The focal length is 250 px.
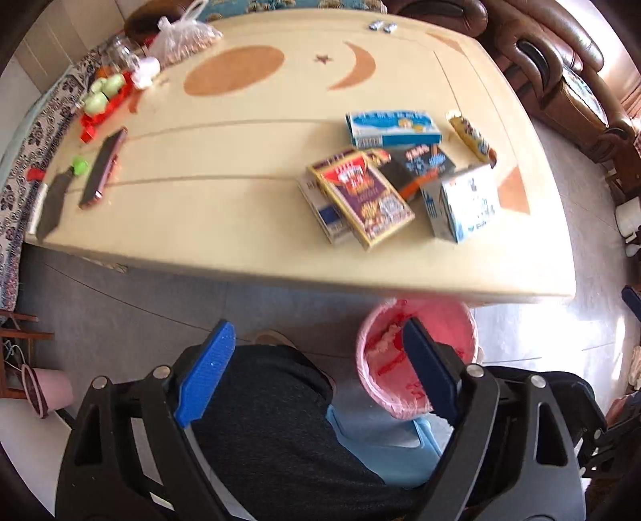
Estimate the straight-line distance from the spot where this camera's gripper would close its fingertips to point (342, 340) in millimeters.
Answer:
593

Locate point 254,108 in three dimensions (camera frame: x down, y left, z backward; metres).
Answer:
(-0.230, 0.101, -0.320)

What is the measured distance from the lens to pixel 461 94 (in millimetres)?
333

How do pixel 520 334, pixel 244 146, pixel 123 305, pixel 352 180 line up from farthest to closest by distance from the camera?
1. pixel 123 305
2. pixel 520 334
3. pixel 244 146
4. pixel 352 180

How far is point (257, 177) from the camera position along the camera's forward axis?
28.8cm

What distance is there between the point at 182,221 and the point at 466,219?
1.084 ft

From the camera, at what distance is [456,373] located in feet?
0.231

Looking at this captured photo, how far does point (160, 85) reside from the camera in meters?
0.367

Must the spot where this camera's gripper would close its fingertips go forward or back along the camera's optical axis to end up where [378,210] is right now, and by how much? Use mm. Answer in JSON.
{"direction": "forward", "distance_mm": 95}

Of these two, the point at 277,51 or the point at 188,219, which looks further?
the point at 277,51

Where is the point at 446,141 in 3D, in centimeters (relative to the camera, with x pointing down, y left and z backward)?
(-17.1, -18.6, -30.0)

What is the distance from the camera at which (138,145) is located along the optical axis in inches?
12.51

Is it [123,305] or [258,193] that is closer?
[258,193]

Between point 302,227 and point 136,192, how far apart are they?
271 millimetres

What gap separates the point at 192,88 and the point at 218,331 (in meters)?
0.487

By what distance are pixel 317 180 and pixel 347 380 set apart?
607mm

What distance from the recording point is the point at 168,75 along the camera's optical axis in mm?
375

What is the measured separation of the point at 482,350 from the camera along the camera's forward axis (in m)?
0.600

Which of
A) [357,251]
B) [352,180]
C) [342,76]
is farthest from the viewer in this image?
[342,76]

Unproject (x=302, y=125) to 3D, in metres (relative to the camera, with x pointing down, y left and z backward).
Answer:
(-0.184, 0.026, -0.307)

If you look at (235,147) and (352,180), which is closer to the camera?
(352,180)

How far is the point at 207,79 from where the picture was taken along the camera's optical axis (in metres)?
0.354

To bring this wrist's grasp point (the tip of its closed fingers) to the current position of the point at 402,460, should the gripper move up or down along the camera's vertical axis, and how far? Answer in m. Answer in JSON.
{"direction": "down", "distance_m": 0.399}

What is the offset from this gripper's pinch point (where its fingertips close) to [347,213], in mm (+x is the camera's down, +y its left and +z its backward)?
(-75, -25, -94)

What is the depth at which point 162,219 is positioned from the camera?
278mm

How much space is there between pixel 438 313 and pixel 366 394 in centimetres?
33.3

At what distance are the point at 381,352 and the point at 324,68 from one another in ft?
2.310
